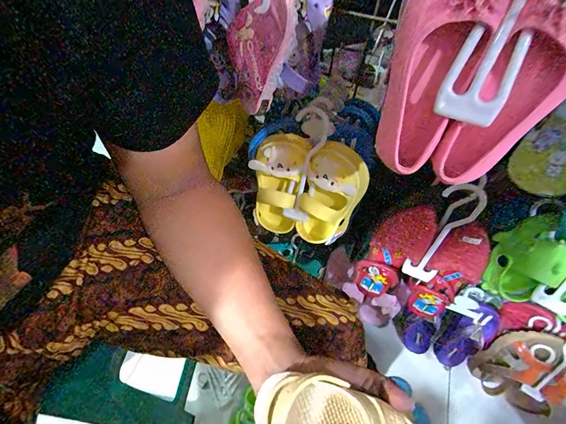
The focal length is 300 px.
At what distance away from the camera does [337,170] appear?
0.40 m

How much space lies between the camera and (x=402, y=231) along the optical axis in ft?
1.38

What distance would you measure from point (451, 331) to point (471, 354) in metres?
0.06

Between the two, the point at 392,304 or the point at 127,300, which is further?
the point at 392,304

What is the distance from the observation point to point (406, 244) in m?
0.42

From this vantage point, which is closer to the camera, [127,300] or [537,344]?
[127,300]

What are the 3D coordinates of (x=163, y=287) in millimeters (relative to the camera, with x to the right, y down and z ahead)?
(-137, 87, 346)

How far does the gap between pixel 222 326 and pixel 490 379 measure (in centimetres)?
67.8

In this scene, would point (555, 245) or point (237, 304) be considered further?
point (555, 245)

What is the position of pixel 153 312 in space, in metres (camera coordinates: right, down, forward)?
(-0.147, 0.114, 0.345)

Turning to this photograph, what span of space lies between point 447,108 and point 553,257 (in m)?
0.26

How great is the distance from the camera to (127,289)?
0.34 m

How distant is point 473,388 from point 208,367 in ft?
2.33

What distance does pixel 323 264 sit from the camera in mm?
679

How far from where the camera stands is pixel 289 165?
41.2 cm

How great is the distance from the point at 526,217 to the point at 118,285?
1.472 ft

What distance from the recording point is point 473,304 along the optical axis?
60.1 cm

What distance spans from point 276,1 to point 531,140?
0.28 metres

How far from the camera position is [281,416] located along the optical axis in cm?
21.6

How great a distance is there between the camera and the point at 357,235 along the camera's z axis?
1.594 feet

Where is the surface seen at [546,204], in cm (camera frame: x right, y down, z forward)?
(25.8, -0.8, 29.7)

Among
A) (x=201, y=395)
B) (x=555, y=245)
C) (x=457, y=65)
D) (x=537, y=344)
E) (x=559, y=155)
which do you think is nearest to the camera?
(x=457, y=65)

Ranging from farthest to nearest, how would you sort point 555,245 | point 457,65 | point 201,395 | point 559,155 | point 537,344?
point 201,395 → point 537,344 → point 555,245 → point 559,155 → point 457,65
